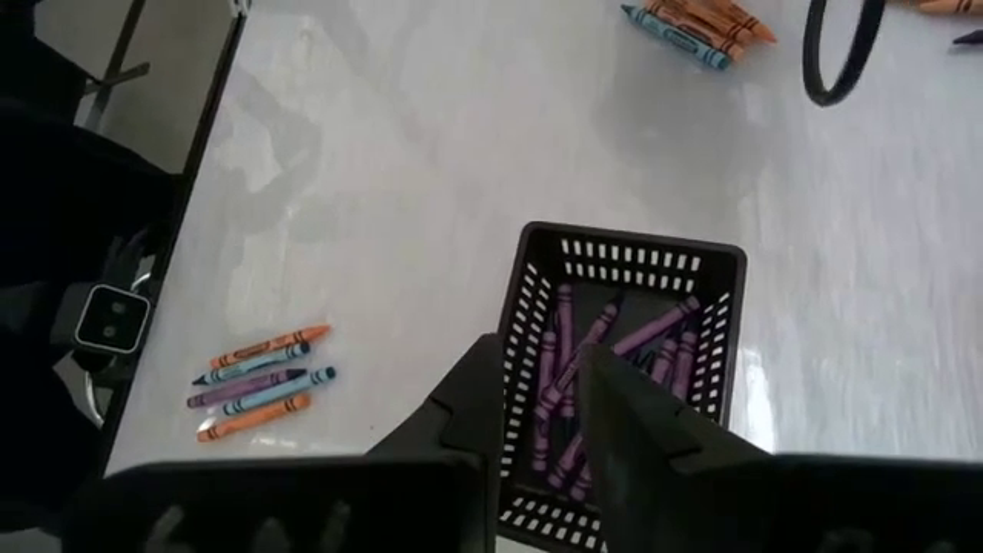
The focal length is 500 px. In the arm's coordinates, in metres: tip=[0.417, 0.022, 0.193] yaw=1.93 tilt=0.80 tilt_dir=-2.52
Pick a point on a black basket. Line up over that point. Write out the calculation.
Black basket: pixel (653, 269)
Spot straight below the gripper: (600, 440)
Gap right in the picture: about 0.037 m
Gap up in the picture: about 0.085 m
Picture right, in the arm's axes = (cos(yaw), sin(yaw)) = (cos(1.93), sin(1.93)) = (-0.352, 0.936)
Picture up, in the arm's axes = (-sin(yaw), cos(yaw)) = (-0.936, -0.352)
Move = gap right * picture right + gap up * picture up = 0.037 * (-0.352, 0.936) + 0.085 * (-0.936, -0.352) = (-0.093, 0.005) m
Target = tip + move = (0.417, 0.022) + (-0.093, 0.005) = (0.324, 0.027) m
Distance to move = sqrt((-0.093)^2 + 0.005^2) = 0.093 m
Lined up to begin with (within 0.02 m)? 0.093 >= 0.02, so no
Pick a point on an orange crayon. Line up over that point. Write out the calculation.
Orange crayon: pixel (261, 415)
Spot straight below the gripper: (600, 440)
Gap right in the picture: about -0.218 m
Gap up in the picture: about 0.019 m
Picture right, in the arm's axes = (cos(yaw), sin(yaw)) = (cos(1.93), sin(1.93)) = (-0.352, 0.936)
Picture up, in the arm's axes = (-sin(yaw), cos(yaw)) = (-0.936, -0.352)
Move = gap right * picture right + gap up * picture up = -0.218 * (-0.352, 0.936) + 0.019 * (-0.936, -0.352) = (0.059, -0.211) m
Target = tip + move = (0.417, 0.022) + (0.059, -0.211) = (0.476, -0.189) m
Distance to move = sqrt(0.059^2 + (-0.211)^2) = 0.219 m
Lined up to begin with (within 0.02 m)? 0.219 >= 0.02, so no
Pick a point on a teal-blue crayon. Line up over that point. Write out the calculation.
Teal-blue crayon: pixel (687, 43)
Spot straight below the gripper: (600, 440)
Gap right in the picture: about 0.081 m
Gap up in the picture: about 0.256 m
Picture right, in the arm's axes = (cos(yaw), sin(yaw)) = (cos(1.93), sin(1.93)) = (-0.352, 0.936)
Picture up, in the arm's axes = (-sin(yaw), cos(yaw)) = (-0.936, -0.352)
Move = gap right * picture right + gap up * picture up = 0.081 * (-0.352, 0.936) + 0.256 * (-0.936, -0.352) = (-0.268, -0.014) m
Target = tip + move = (0.417, 0.022) + (-0.268, -0.014) = (0.149, 0.008) m
Distance to move = sqrt((-0.268)^2 + (-0.014)^2) = 0.268 m
Lined up to begin with (within 0.02 m)? 0.268 >= 0.02, so no
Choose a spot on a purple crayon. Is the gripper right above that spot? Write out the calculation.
Purple crayon: pixel (661, 324)
Spot straight below the gripper: (600, 440)
Gap right in the picture: about 0.040 m
Gap up in the picture: about 0.060 m
Picture right, in the arm's axes = (cos(yaw), sin(yaw)) = (cos(1.93), sin(1.93)) = (-0.352, 0.936)
Picture up, in the arm's axes = (-sin(yaw), cos(yaw)) = (-0.936, -0.352)
Move = gap right * picture right + gap up * picture up = 0.040 * (-0.352, 0.936) + 0.060 * (-0.936, -0.352) = (-0.070, 0.016) m
Target = tip + move = (0.417, 0.022) + (-0.070, 0.016) = (0.347, 0.038) m
Distance to move = sqrt((-0.070)^2 + 0.016^2) = 0.072 m
Lined up (within 0.02 m)? 0.072 >= 0.02, so no
